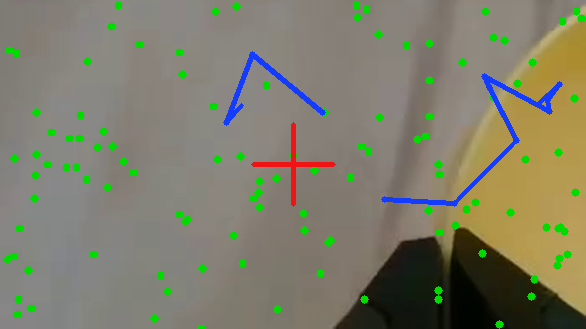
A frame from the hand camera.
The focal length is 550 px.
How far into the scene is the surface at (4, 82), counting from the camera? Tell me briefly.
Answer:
The surface at (4, 82) sits about 225 millimetres away.
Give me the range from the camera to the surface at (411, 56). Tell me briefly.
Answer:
233 millimetres, roughly.
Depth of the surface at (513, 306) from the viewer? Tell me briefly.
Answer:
I'd say 68 millimetres.
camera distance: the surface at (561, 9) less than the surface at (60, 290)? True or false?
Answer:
False.
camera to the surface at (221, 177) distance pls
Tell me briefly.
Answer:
219 millimetres.
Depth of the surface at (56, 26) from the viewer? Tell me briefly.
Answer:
I'd estimate 230 millimetres.
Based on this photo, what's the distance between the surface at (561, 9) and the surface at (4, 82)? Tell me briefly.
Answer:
About 238 millimetres, straight-line.
